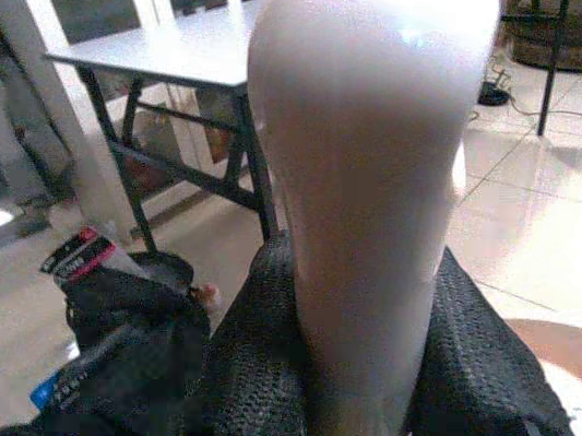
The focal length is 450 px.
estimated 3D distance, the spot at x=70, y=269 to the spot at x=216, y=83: 561 millimeters
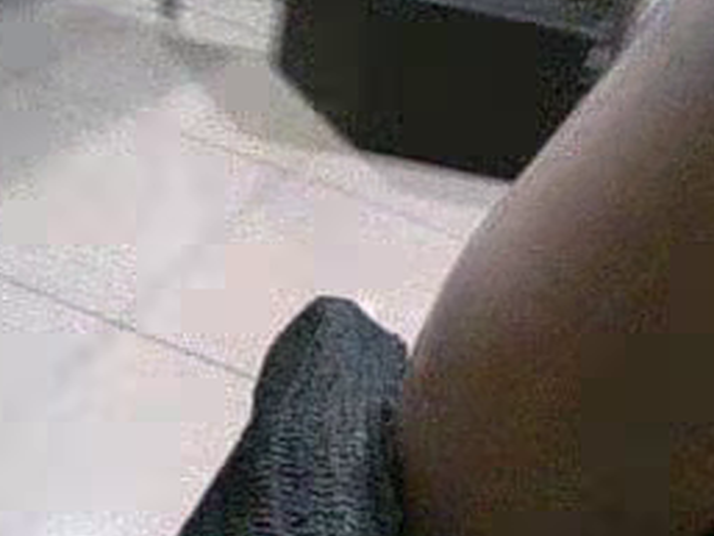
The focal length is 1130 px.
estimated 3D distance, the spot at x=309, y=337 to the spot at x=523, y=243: 25 millimeters
